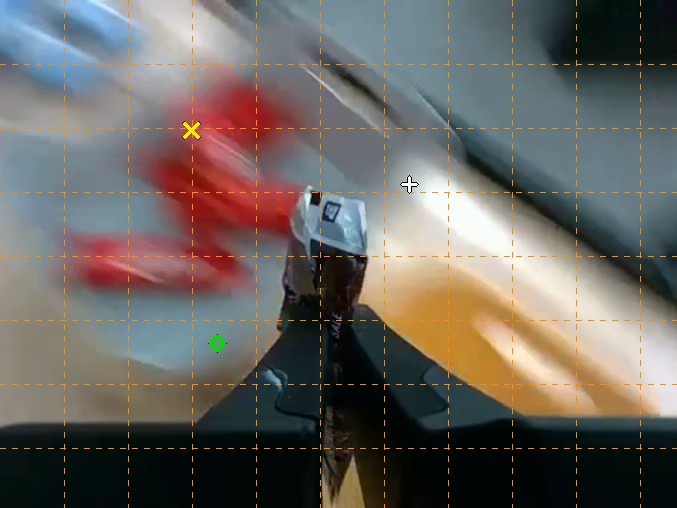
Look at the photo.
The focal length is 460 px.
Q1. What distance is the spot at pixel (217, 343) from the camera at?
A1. 23.4 centimeters.

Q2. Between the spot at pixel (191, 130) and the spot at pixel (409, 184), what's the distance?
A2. 15.7 centimeters.

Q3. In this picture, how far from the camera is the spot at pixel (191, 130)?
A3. 25.0 centimeters.

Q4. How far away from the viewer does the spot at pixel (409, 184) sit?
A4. 33.2 centimeters.

